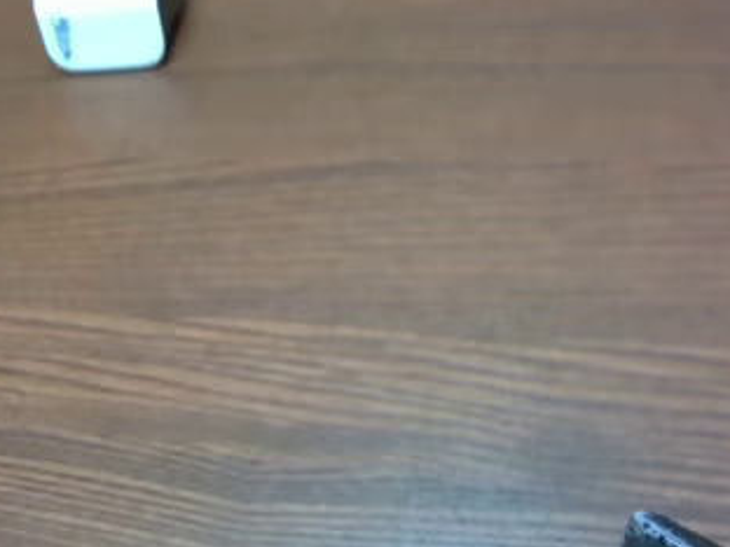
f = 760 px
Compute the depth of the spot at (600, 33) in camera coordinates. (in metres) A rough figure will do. 0.51 metres.
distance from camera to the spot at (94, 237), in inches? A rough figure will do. 16 inches.
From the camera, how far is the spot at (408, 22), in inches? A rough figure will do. 21 inches.
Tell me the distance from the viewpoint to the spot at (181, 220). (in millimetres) 419 millimetres.
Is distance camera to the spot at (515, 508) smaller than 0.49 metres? Yep.
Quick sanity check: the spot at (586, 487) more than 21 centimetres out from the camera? Yep.
